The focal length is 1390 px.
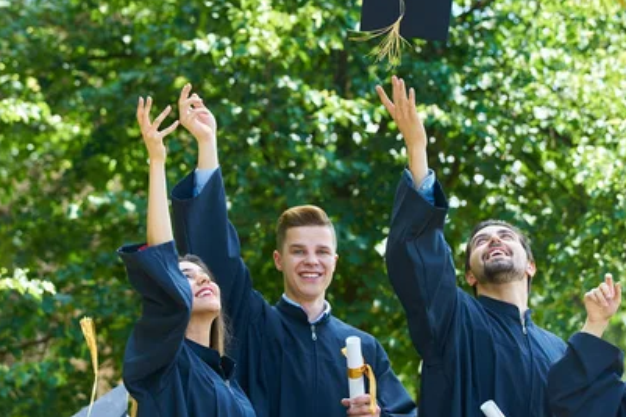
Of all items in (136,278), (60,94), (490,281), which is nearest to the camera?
(136,278)

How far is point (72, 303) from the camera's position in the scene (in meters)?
9.54

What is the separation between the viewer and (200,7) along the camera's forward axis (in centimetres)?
946

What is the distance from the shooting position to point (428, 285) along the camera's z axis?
464cm

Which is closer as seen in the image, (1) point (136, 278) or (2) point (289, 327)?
(1) point (136, 278)

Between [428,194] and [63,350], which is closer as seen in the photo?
[428,194]

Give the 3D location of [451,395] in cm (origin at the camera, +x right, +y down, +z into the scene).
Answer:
(48, 65, 478)

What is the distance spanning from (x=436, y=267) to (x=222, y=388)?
0.85 meters

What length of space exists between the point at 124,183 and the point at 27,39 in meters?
1.35

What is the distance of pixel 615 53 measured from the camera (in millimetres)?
9907

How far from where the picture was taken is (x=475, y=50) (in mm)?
9596

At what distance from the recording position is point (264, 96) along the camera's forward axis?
365 inches

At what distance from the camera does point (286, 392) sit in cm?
492

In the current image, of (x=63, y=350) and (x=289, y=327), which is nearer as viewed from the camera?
(x=289, y=327)

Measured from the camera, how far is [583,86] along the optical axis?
9.07m

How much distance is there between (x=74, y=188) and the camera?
11118mm

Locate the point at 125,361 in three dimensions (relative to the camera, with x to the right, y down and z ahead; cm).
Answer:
(-54, 44, 403)

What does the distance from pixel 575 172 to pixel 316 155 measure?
178cm

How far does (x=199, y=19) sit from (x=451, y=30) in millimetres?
1774

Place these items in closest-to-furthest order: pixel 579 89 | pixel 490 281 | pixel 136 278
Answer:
pixel 136 278
pixel 490 281
pixel 579 89

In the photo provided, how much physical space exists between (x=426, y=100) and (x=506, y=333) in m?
4.55

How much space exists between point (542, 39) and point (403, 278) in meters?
5.18

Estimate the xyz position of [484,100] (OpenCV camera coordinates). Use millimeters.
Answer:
(1156, -725, 9316)
